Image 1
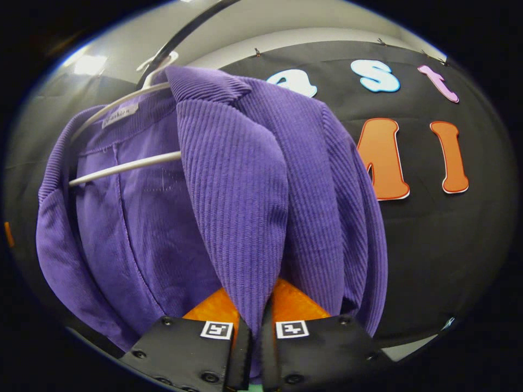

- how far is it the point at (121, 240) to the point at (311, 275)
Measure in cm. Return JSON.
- {"result_cm": 19.2}
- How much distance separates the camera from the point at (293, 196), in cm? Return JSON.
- {"result_cm": 11.5}
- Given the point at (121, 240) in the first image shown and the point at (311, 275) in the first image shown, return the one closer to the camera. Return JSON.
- {"result": "point at (311, 275) in the first image shown"}
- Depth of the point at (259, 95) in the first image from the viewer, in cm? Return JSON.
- {"result_cm": 12.4}
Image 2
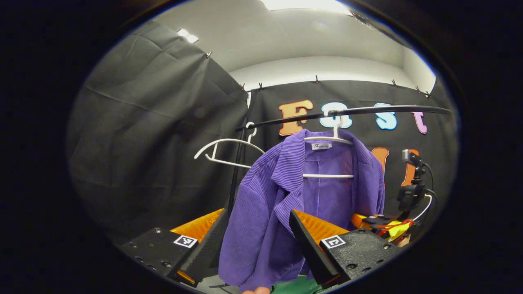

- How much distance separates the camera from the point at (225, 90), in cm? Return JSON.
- {"result_cm": 85.5}
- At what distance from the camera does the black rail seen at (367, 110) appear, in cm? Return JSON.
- {"result_cm": 21.8}
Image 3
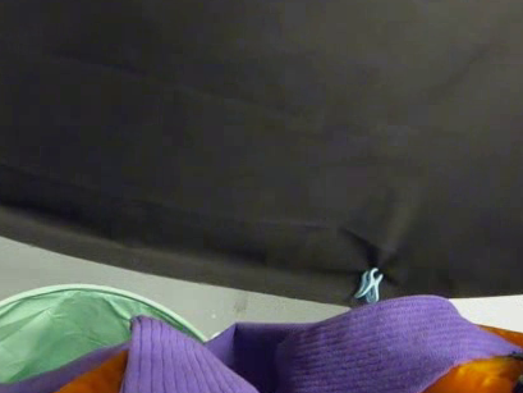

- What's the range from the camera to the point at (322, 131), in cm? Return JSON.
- {"result_cm": 70.9}
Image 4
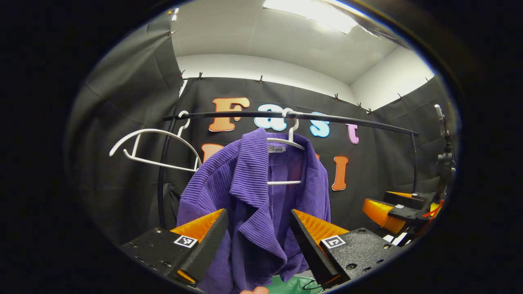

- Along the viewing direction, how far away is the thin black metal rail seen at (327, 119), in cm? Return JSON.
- {"result_cm": 28.2}
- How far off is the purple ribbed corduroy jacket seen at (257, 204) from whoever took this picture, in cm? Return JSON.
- {"result_cm": 15.6}
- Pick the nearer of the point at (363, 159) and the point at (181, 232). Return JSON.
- {"result": "point at (181, 232)"}
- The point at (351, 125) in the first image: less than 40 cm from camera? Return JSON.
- {"result": false}
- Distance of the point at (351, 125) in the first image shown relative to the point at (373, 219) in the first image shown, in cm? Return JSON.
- {"result_cm": 55.8}
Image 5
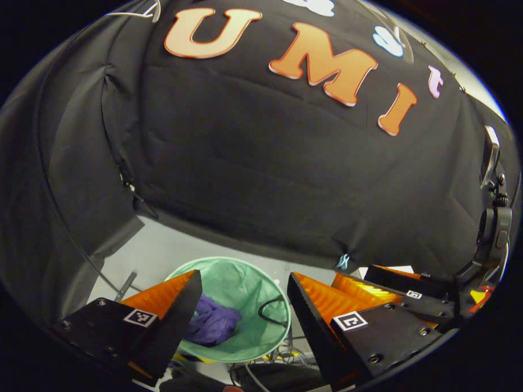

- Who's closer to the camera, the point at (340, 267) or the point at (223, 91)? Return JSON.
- {"result": "point at (223, 91)"}
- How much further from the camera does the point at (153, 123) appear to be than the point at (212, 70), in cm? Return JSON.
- {"result_cm": 14.1}
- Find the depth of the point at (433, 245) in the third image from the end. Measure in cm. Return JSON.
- {"result_cm": 96.7}
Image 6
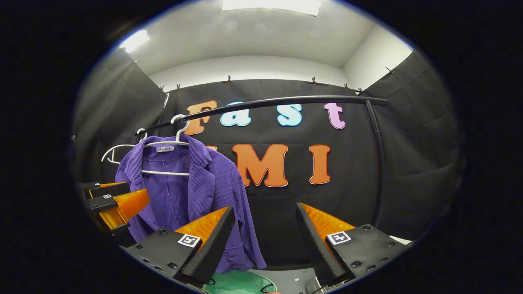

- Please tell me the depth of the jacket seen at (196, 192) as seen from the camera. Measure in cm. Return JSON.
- {"result_cm": 31.0}
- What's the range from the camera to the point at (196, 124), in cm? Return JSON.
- {"result_cm": 95.8}
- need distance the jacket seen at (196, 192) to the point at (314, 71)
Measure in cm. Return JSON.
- {"result_cm": 235.0}
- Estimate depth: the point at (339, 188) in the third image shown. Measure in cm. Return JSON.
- {"result_cm": 83.1}
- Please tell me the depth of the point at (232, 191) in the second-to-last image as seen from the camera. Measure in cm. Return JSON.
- {"result_cm": 74.7}
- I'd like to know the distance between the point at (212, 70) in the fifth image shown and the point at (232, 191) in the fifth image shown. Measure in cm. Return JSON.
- {"result_cm": 53.1}
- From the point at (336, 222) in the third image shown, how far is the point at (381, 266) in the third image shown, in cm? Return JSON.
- {"result_cm": 23.3}
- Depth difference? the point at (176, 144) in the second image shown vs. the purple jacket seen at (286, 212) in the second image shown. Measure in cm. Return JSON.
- {"result_cm": 34.4}
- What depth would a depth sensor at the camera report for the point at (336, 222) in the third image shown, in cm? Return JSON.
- {"result_cm": 92.2}
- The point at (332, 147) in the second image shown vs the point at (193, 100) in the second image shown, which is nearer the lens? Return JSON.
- {"result": "point at (332, 147) in the second image shown"}
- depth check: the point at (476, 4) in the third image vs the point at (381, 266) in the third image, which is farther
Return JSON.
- {"result": "point at (381, 266) in the third image"}
